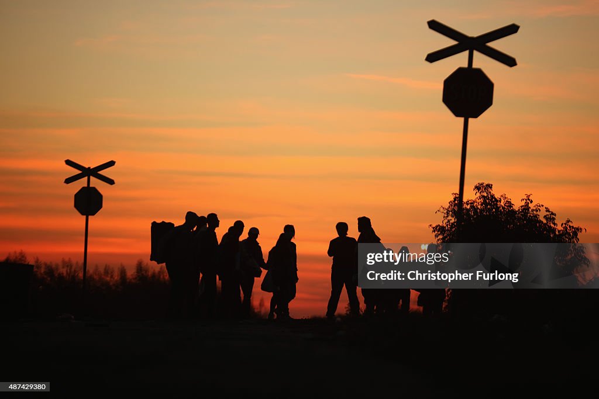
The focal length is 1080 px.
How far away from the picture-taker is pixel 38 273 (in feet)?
106

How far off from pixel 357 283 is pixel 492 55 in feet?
21.3

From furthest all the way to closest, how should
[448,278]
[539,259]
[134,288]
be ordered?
[539,259]
[134,288]
[448,278]

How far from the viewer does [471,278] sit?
24.0 m

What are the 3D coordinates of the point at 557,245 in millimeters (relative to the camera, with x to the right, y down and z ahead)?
(17372, 3108, 72938)

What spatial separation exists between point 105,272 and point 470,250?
2750 cm

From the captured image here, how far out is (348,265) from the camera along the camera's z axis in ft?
70.9

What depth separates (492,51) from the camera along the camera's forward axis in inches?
666

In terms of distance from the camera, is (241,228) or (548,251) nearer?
(241,228)

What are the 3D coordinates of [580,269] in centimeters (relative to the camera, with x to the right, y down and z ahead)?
(1839, 455, 7094)

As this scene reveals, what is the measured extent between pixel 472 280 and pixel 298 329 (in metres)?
7.18

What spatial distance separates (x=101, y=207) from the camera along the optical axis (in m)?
29.3

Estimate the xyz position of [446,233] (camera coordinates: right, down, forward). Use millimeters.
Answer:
(8953, 2109, 66250)

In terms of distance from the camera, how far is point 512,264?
5331cm

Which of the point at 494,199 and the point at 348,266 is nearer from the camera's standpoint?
the point at 348,266

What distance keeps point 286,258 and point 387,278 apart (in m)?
2.49

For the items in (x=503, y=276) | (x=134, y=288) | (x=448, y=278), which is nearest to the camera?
(x=448, y=278)

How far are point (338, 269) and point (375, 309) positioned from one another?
3.81 ft

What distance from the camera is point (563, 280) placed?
209 ft

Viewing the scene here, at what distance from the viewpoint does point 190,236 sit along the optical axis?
20.9 m

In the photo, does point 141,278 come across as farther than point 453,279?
Yes

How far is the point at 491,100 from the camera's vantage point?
16203 millimetres

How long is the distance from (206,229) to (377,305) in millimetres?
3796
